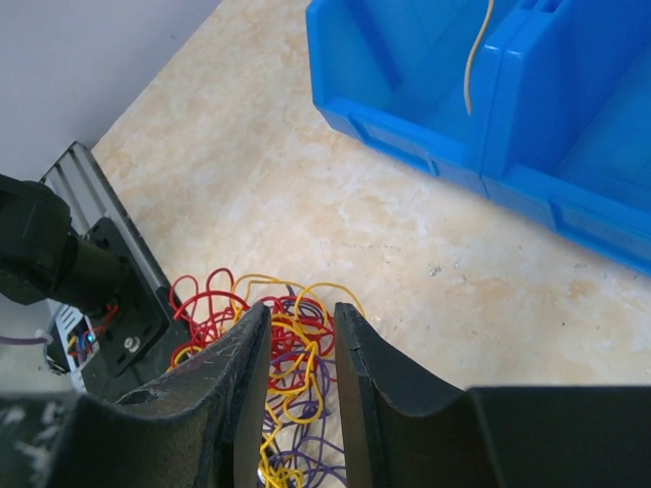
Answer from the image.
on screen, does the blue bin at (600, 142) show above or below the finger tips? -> In the image, the blue bin at (600, 142) is above the finger tips.
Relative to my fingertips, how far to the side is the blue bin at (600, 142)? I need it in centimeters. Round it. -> About 18 cm right, I think.
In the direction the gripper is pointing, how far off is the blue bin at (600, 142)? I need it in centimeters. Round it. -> 15 cm or so.
